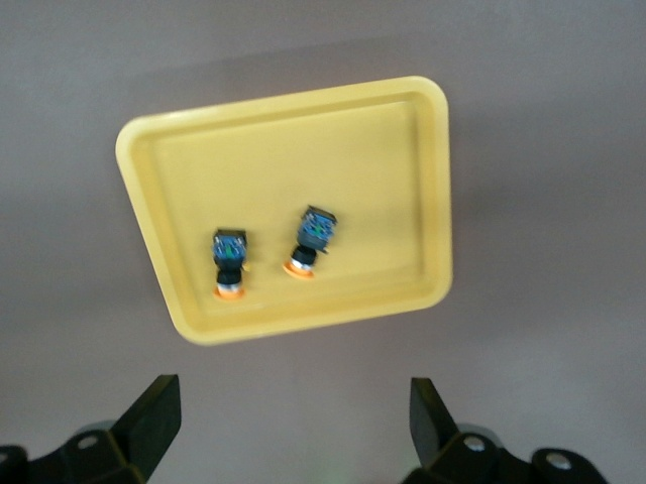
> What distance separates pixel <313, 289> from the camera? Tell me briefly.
48.6 cm, roughly.
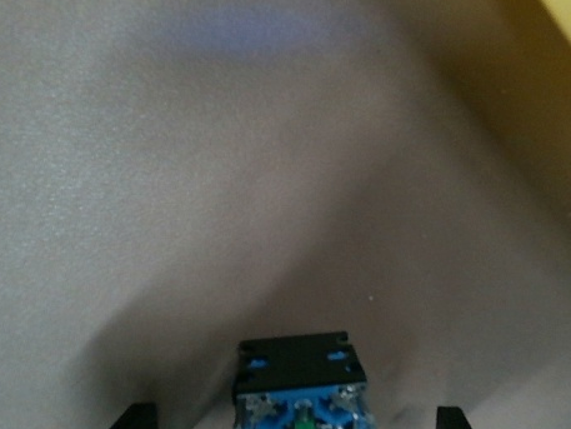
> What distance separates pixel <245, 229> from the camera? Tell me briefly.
13.4 cm, roughly.
